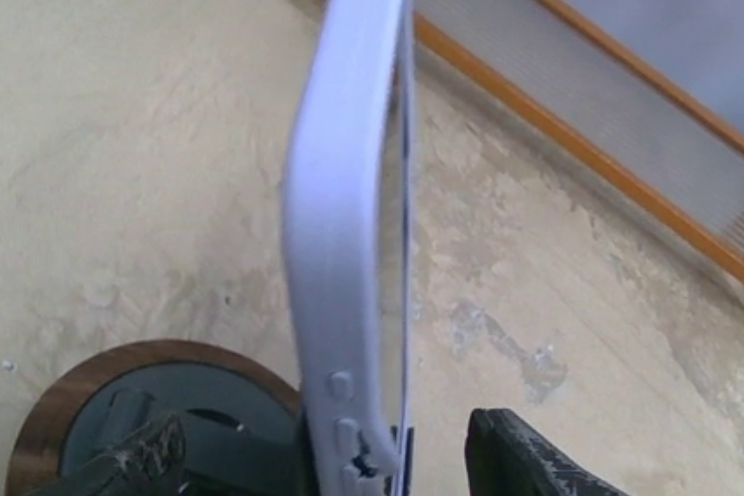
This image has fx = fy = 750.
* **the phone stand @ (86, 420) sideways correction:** left by 70 mm
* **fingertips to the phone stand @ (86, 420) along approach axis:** 28 mm
